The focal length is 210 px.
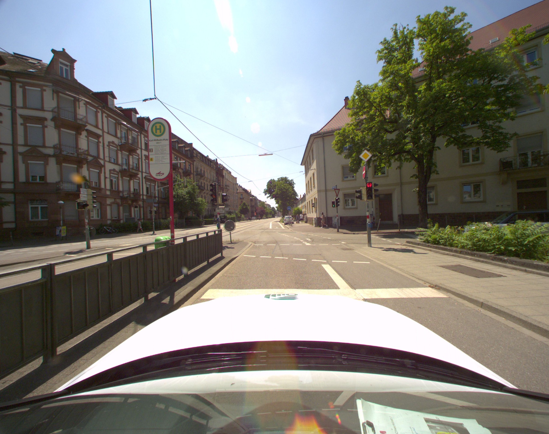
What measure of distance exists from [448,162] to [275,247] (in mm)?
17712

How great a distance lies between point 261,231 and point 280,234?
436 centimetres

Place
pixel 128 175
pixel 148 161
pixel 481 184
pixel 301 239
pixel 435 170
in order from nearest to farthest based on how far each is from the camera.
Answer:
pixel 148 161
pixel 301 239
pixel 435 170
pixel 481 184
pixel 128 175

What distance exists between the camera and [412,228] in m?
16.0

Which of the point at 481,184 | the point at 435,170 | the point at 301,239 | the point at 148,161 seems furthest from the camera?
the point at 481,184

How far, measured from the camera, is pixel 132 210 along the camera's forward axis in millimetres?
30115

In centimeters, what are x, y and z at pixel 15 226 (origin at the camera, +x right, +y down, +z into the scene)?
(-2528, 98, 1975)

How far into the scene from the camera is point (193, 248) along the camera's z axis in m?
5.37

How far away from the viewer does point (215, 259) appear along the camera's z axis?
22.8ft

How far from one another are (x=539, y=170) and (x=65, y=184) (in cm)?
4131

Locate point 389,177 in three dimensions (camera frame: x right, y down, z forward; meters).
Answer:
(10.95, -3.76, 20.24)

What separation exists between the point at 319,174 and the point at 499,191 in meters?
14.7

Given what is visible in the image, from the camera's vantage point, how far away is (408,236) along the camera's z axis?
12275 mm

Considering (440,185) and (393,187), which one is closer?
(440,185)

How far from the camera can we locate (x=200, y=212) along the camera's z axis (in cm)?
3807

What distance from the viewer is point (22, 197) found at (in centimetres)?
1988

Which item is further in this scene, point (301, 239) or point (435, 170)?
point (435, 170)

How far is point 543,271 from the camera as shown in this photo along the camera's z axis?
445 centimetres

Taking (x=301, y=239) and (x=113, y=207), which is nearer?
(x=301, y=239)

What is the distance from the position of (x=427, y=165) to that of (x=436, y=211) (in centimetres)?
531

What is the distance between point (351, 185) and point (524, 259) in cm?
1751

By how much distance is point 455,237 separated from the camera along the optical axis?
728cm

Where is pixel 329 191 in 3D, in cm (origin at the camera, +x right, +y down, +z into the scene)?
(565, -271, 2283)
